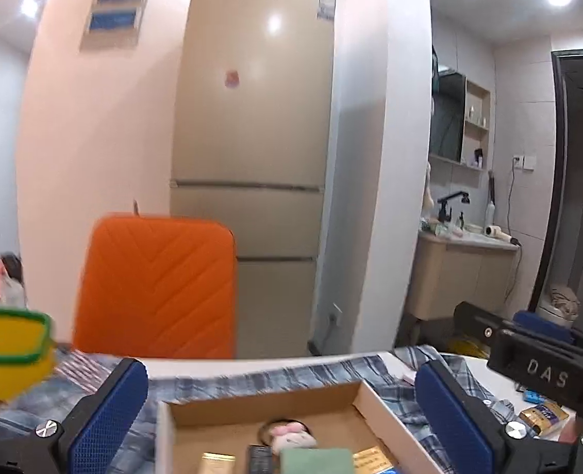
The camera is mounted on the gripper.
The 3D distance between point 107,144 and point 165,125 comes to 29 cm.
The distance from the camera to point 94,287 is 57 cm.
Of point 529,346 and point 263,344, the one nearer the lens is point 529,346.
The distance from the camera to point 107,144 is 127 cm.
